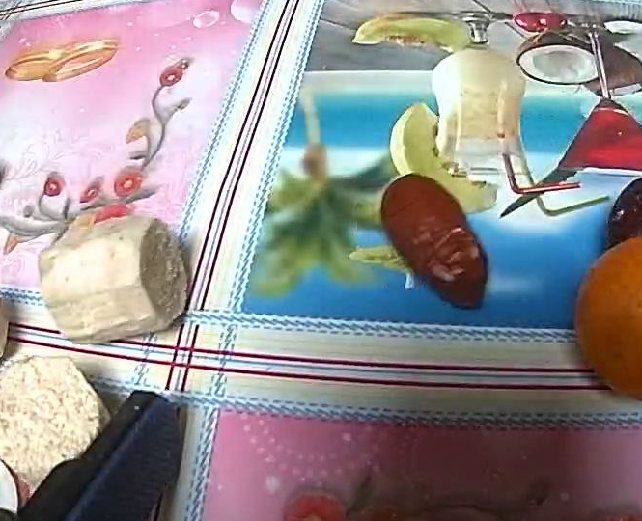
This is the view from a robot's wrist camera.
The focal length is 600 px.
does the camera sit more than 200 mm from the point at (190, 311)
No
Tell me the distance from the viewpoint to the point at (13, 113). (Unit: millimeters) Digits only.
189
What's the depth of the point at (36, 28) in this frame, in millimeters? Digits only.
220
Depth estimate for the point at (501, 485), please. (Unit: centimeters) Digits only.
10.4
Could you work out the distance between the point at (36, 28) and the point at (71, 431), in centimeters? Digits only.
18.6
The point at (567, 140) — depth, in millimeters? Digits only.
147
